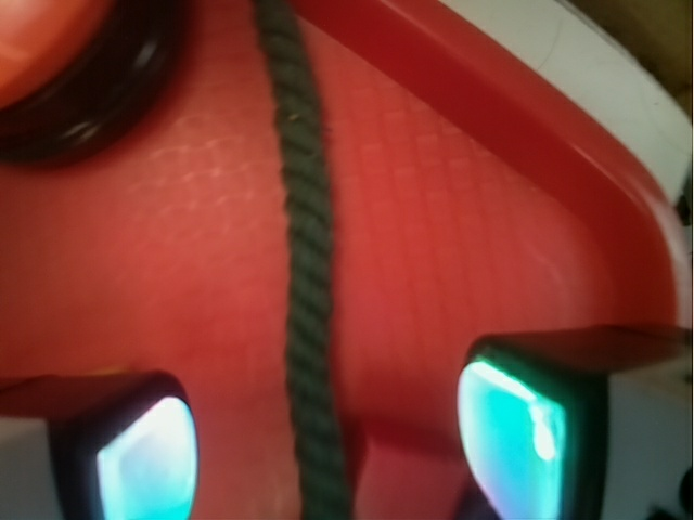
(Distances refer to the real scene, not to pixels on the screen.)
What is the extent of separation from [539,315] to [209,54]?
4.52 inches

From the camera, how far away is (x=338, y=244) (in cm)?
9.5

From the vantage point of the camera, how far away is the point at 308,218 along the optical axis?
9.4cm

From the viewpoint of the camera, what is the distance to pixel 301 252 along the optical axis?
9.4 cm

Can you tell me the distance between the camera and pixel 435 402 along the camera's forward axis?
9.5cm

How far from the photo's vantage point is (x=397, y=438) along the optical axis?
8.9cm

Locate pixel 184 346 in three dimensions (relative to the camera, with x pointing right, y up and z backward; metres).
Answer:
(-0.038, -0.021, -0.094)

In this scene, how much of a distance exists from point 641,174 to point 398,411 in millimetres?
87

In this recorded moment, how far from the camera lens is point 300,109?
9.4 cm

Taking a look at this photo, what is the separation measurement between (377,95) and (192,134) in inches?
2.00

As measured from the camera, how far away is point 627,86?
0.095m

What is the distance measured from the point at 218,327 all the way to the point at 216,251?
20 millimetres

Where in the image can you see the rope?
(305, 261)

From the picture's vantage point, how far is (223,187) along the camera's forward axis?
0.094 meters

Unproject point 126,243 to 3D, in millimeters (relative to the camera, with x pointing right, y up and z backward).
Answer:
(-54, 6, -93)
